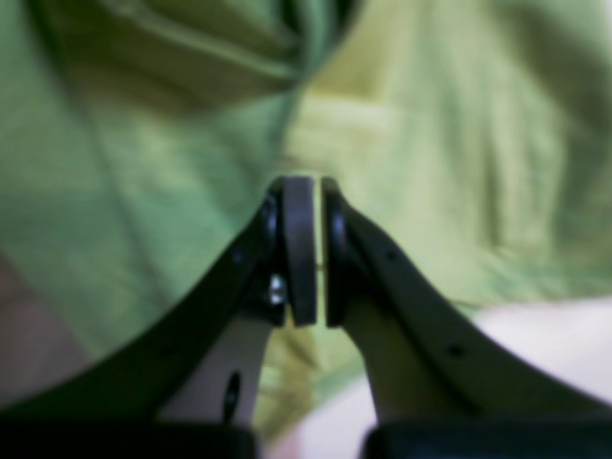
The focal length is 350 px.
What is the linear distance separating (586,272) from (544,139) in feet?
0.22

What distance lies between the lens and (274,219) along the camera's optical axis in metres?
0.10

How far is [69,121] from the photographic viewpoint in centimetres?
11.7

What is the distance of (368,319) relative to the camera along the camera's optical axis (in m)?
0.08

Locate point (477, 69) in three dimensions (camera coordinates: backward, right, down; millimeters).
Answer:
(-123, 61, -57)

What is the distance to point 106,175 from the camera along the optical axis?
0.408 ft

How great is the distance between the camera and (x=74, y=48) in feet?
0.35

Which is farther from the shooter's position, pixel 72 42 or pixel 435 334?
pixel 72 42

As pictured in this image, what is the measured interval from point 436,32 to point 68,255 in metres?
0.15

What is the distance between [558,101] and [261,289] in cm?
13.2

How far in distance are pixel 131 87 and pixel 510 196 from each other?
0.484 feet

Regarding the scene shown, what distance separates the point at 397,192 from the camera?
0.14 meters

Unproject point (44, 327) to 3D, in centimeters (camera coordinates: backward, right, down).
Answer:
(-13.1, -9.6, 3.7)

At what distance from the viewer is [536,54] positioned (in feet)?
0.40

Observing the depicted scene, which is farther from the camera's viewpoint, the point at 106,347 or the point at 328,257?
the point at 106,347

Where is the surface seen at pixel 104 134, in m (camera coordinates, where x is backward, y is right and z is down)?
(-0.121, -0.069, -0.033)

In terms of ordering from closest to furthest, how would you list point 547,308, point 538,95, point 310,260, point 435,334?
1. point 435,334
2. point 310,260
3. point 538,95
4. point 547,308

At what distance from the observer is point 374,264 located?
78 mm

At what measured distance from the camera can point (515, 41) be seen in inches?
4.71

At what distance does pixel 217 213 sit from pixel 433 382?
10.1 centimetres

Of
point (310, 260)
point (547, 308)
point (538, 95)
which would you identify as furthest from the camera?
point (547, 308)

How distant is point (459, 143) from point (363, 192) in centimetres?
4.1
